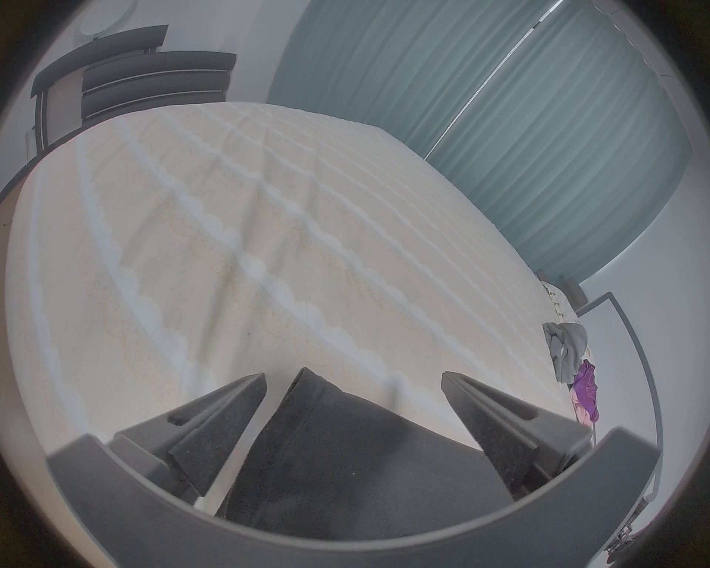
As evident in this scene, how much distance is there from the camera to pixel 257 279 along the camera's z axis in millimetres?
126

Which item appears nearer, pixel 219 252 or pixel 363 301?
pixel 219 252

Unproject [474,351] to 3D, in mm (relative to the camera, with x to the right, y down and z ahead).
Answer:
(145, 81, 201)

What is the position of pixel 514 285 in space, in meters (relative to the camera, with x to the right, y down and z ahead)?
(0.485, 0.003, 0.477)

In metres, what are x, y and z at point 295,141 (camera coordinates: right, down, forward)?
(-0.103, -0.252, 0.281)

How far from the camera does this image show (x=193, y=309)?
0.308 feet

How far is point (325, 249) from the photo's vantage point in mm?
172

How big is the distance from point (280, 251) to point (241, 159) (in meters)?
0.153

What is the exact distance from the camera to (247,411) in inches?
2.79

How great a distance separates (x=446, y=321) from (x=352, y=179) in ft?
0.823

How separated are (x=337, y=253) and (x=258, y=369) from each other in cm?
11.9

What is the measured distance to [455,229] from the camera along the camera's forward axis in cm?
41.6

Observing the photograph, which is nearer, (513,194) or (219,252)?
(219,252)

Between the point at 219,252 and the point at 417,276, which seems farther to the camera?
the point at 417,276

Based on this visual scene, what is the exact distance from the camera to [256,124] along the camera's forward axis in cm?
26.3

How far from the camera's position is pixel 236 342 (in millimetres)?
99

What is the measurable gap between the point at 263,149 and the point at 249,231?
17.3cm

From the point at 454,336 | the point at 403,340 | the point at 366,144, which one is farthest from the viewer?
the point at 366,144

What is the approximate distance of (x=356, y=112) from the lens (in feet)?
3.796

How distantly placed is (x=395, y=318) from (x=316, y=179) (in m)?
0.201

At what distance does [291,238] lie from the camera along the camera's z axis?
6.23 inches

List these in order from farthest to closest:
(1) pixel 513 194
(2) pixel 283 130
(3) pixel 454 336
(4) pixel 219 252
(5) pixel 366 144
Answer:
(1) pixel 513 194
(5) pixel 366 144
(2) pixel 283 130
(3) pixel 454 336
(4) pixel 219 252
